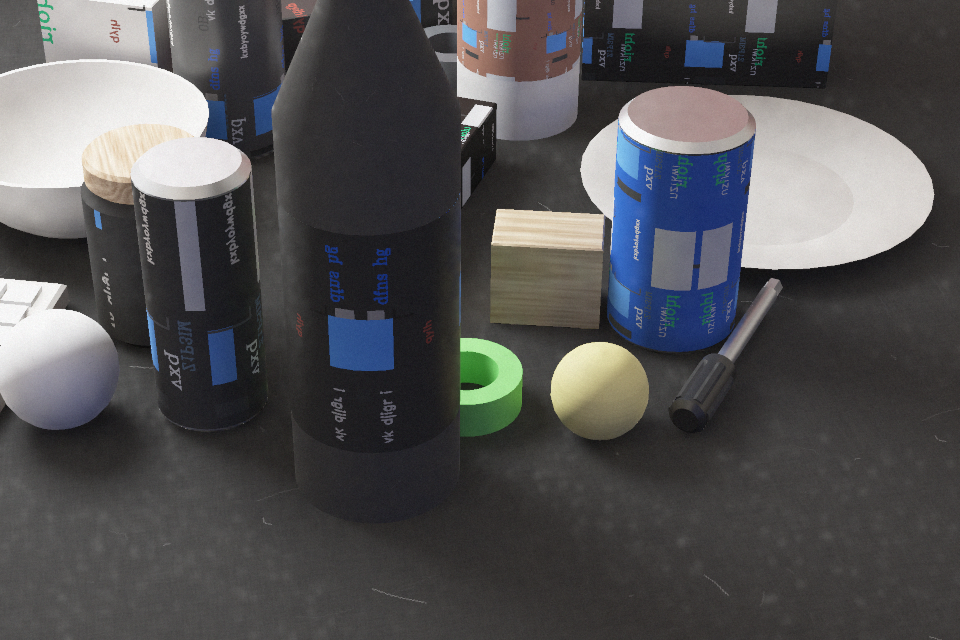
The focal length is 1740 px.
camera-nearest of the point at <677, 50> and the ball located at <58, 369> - the ball located at <58, 369>
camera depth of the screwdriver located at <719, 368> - 33 inches
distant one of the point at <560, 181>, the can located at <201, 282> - the point at <560, 181>
